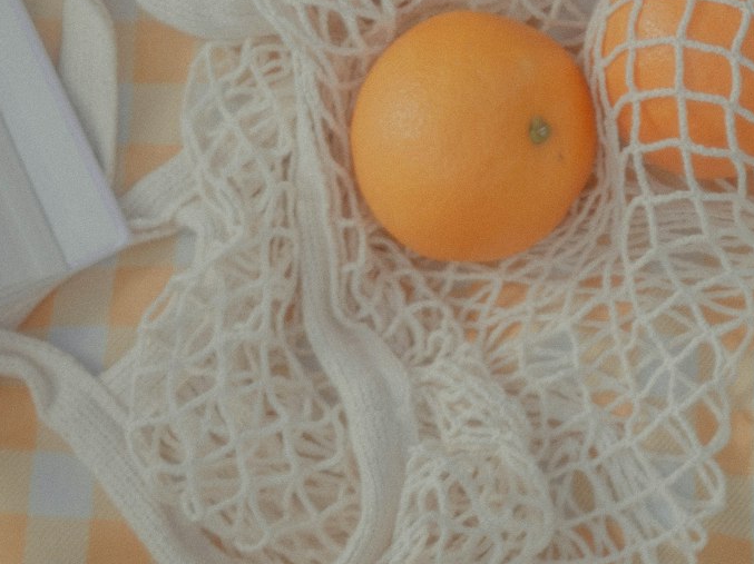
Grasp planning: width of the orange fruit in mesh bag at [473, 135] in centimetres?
7cm
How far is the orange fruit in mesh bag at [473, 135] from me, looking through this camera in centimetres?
75cm
